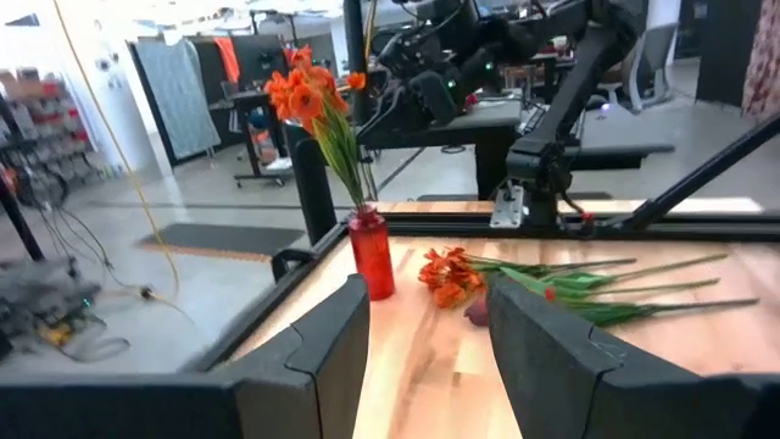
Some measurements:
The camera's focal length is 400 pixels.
Q1. Suppose the orange flower seen at (305, 98) was the goal and the gripper had been traveling to the left as the camera sees it. Has it overshot or stopped short? Format: JSON
A1. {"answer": "stopped short"}

Q2. If the camera were rotated 180 degrees about its viewing axis, would the red vase appear to the right of the gripper? Format: JSON
A2. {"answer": "yes"}

Q3. Looking from the bottom of the picture upward, is the orange flower seen at (305, 98) seen earlier than the red vase? Format: JSON
A3. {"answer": "no"}

